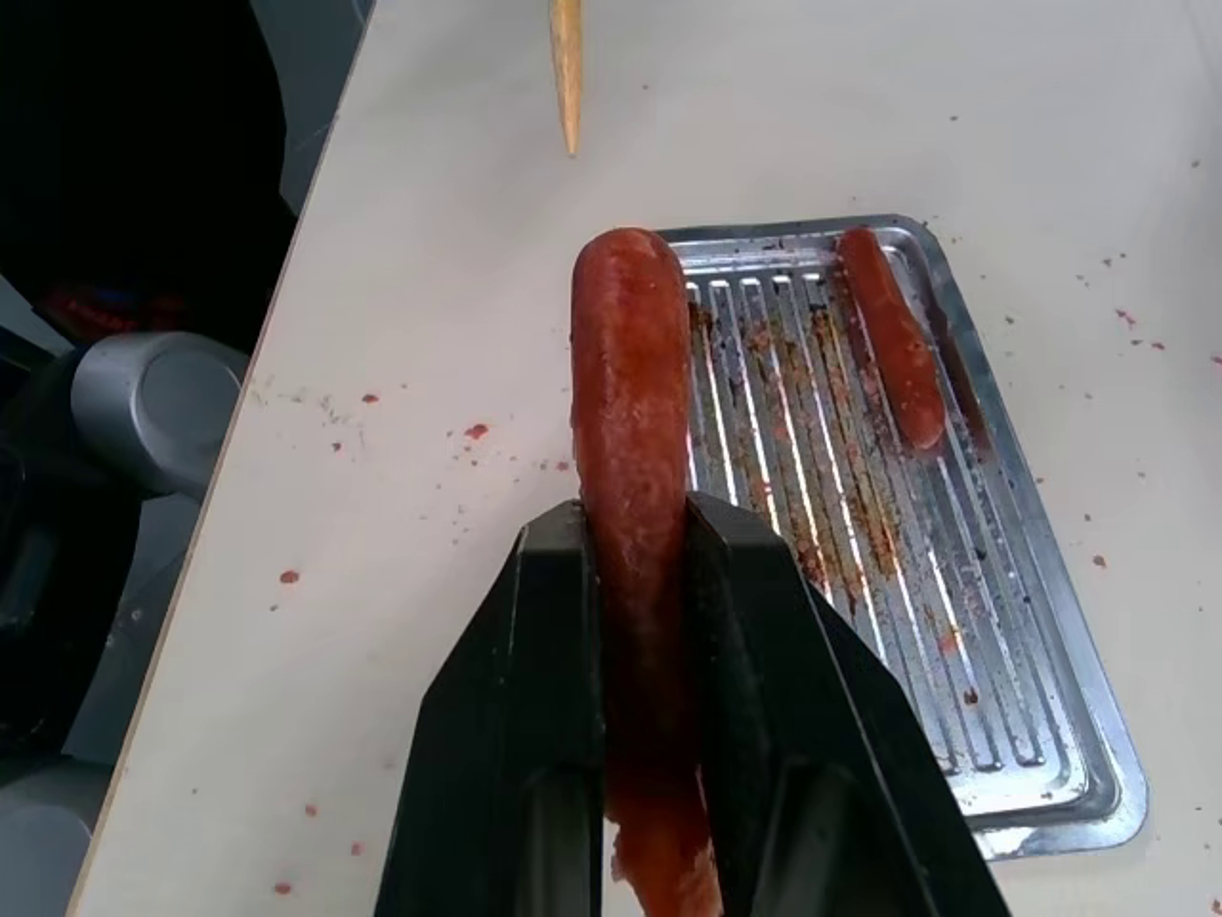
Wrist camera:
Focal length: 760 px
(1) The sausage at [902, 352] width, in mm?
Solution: 16 mm.
